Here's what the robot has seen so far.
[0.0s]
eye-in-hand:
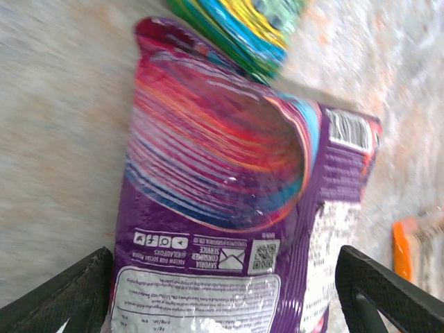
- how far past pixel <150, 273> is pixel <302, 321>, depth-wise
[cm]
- It's 3.4 cm deeper.
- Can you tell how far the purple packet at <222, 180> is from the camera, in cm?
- 8.4 cm.
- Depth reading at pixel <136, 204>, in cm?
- It's about 7.8 cm away.
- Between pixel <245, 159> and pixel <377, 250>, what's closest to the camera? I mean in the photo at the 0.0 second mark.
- I'd say pixel <245, 159>.
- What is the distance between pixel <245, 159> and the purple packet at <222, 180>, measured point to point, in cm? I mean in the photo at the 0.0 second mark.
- It's about 1.0 cm.
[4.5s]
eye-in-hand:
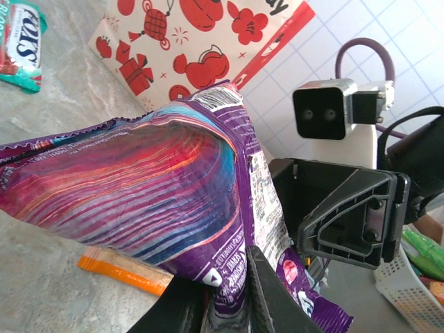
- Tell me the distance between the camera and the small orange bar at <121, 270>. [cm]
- About 25.1 cm.
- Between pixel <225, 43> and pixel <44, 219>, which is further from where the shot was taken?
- Pixel <225, 43>.
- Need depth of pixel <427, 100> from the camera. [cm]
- 62.8 cm or so.
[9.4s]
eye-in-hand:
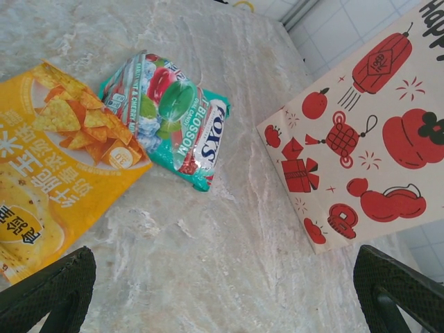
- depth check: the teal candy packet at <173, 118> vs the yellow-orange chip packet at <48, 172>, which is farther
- the teal candy packet
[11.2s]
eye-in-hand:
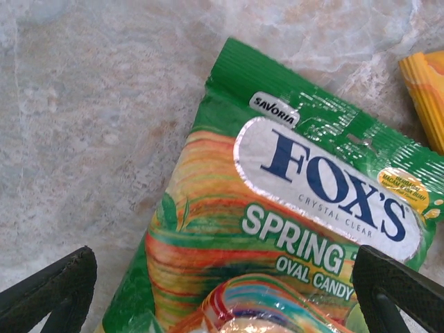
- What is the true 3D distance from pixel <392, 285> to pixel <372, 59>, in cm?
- approx 11.9 cm
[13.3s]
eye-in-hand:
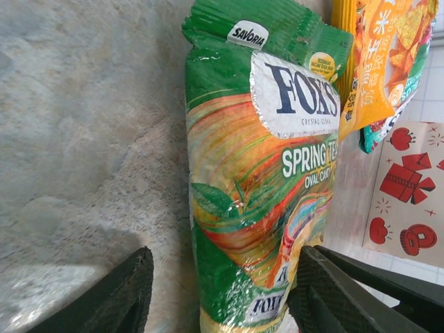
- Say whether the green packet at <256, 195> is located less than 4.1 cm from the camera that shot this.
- No.
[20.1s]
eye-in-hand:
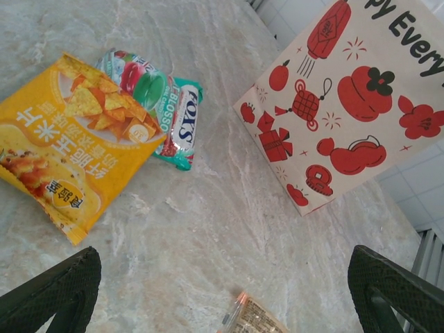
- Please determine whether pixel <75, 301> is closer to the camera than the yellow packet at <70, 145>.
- Yes.
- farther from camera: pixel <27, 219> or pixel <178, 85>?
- Pixel <178, 85>, by depth.
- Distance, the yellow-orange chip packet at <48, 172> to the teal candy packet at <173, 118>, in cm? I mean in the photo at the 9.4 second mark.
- I get 12.7 cm.
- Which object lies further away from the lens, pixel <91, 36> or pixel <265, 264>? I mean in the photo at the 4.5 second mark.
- Farther: pixel <91, 36>
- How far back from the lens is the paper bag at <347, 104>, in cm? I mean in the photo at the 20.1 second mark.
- Roughly 29.8 cm from the viewpoint.
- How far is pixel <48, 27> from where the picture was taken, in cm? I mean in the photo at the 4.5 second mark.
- It's about 38.4 cm away.
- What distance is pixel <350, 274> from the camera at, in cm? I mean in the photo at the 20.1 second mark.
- It's roughly 9.4 cm from the lens.
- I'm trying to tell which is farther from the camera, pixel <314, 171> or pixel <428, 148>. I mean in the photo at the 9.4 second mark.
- I'd go with pixel <314, 171>.
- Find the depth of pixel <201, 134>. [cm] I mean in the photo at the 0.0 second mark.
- Somewhere near 8.1 cm.
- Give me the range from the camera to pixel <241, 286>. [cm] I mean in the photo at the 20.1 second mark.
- Depth: 30.7 cm.
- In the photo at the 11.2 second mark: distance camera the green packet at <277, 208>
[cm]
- Roughly 10.2 cm.
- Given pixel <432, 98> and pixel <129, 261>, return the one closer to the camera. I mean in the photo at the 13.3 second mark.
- Pixel <129, 261> is closest.
